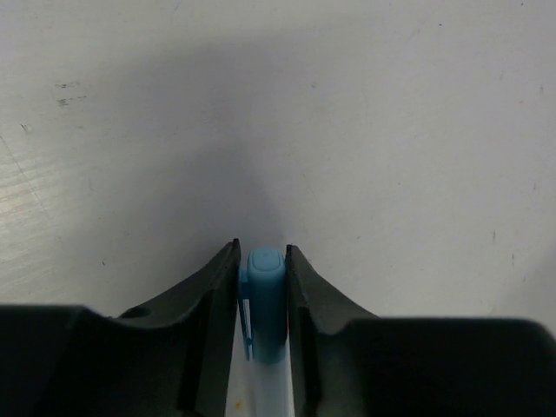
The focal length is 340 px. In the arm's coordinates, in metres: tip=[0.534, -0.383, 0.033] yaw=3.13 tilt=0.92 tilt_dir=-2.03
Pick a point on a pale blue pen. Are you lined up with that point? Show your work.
Pale blue pen: at (263, 316)
Where the gripper would land if lowered straight down: (263, 251)
Error right in the picture: about -0.010 m
Error up in the picture: about -0.021 m
Picture right, in the arm's axes = (cos(yaw), sin(yaw)) = (cos(3.13), sin(3.13)) = (-1.000, 0.012)
Picture up, in the arm's axes = (-sin(yaw), cos(yaw)) = (-0.012, -1.000)
Move = error right * picture right + error up * picture up = -0.010 * (-1.000, 0.012) + (-0.021) * (-0.012, -1.000) = (0.010, 0.021) m
Target = tip + move = (0.534, -0.383) + (0.010, 0.021) = (0.544, -0.362) m
Length of the move = sqrt(0.010^2 + 0.021^2) = 0.023 m
Lined up (within 0.02 m)? 0.023 >= 0.02, so no
